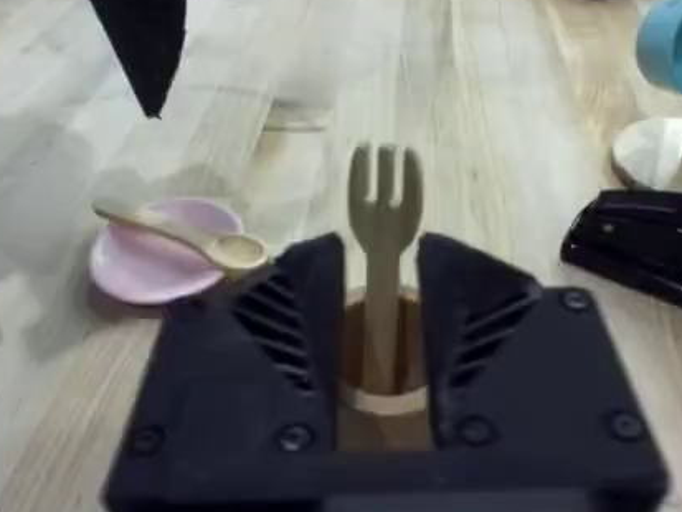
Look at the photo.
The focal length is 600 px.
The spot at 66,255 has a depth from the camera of 338 millimeters.
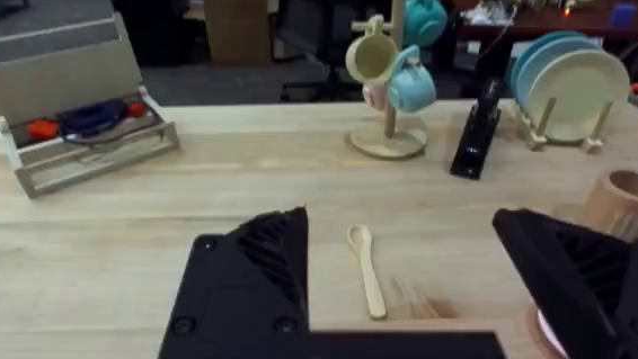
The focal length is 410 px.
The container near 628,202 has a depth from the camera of 377 millimeters.
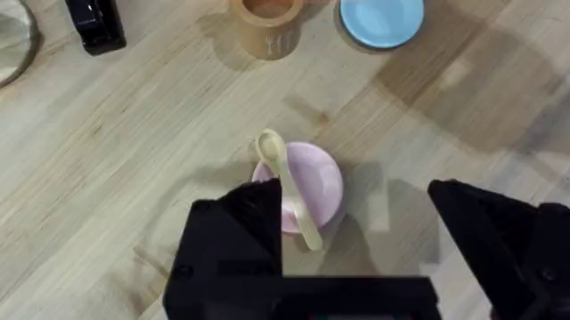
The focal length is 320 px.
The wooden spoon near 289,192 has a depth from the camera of 274 millimeters.
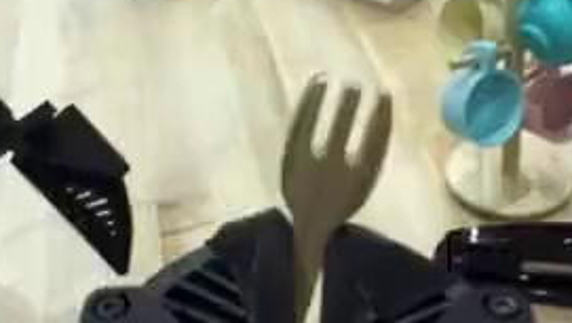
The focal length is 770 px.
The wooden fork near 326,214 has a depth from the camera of 189 millimeters.
